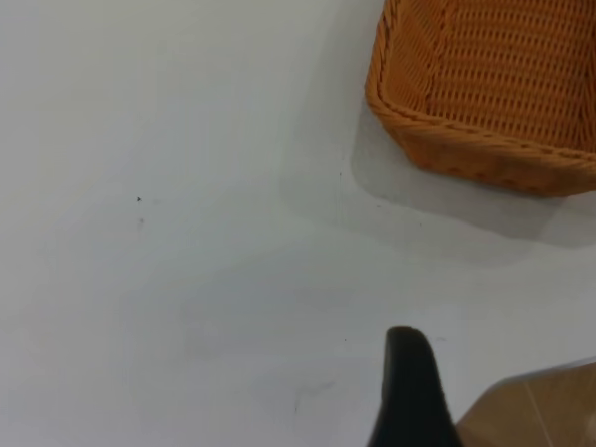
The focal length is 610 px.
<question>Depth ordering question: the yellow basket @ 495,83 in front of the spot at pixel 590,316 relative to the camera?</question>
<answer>No</answer>
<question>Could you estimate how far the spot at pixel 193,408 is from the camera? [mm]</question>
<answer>Its depth is about 416 mm.</answer>
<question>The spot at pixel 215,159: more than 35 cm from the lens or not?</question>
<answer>Yes</answer>
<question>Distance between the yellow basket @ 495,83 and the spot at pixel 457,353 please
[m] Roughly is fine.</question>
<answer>Close to 0.23 m.</answer>
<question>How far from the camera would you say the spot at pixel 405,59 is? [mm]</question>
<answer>The spot at pixel 405,59 sits about 464 mm away.</answer>
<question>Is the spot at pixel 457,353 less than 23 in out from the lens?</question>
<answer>Yes</answer>
